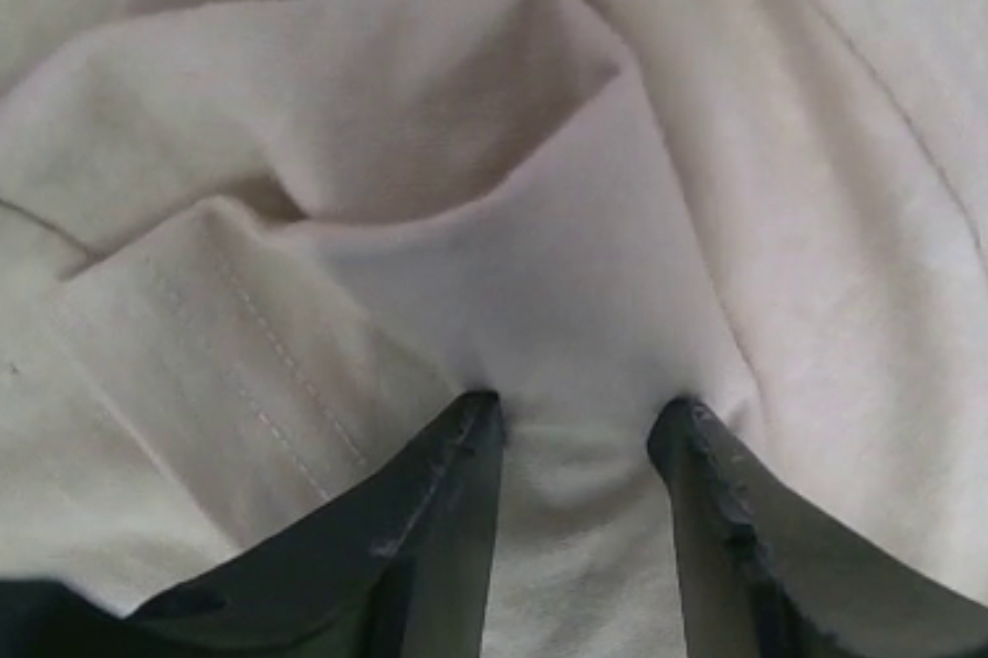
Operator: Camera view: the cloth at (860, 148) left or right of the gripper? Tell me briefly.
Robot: The cloth at (860, 148) is positioned to the gripper's right.
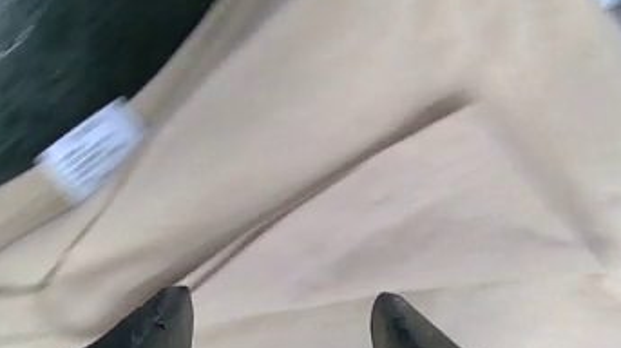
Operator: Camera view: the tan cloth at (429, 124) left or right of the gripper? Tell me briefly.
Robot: The tan cloth at (429, 124) is positioned to the gripper's right.
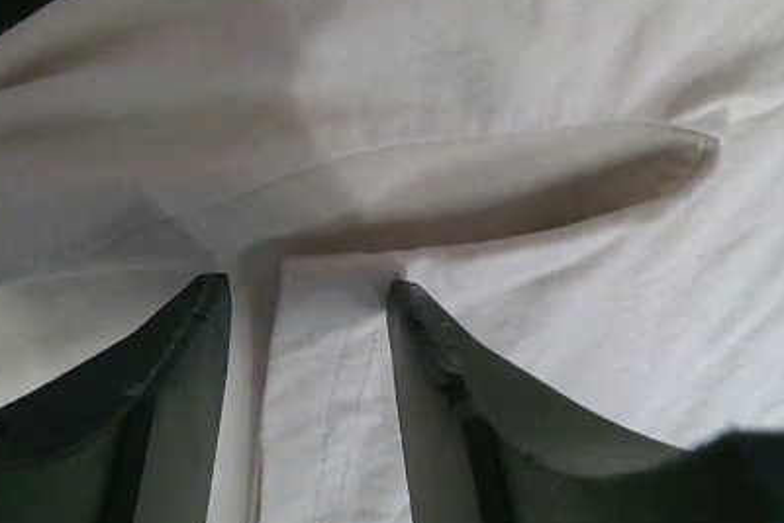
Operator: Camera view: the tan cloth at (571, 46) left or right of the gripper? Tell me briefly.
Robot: The tan cloth at (571, 46) is positioned to the gripper's right.
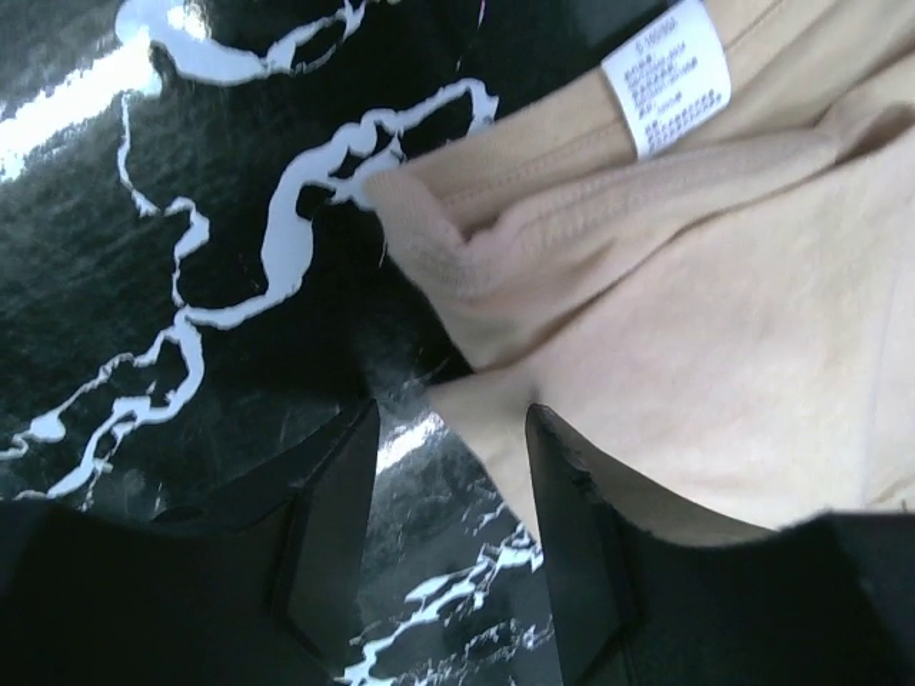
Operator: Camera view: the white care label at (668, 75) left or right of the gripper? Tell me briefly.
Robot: The white care label at (668, 75) is positioned to the gripper's right.
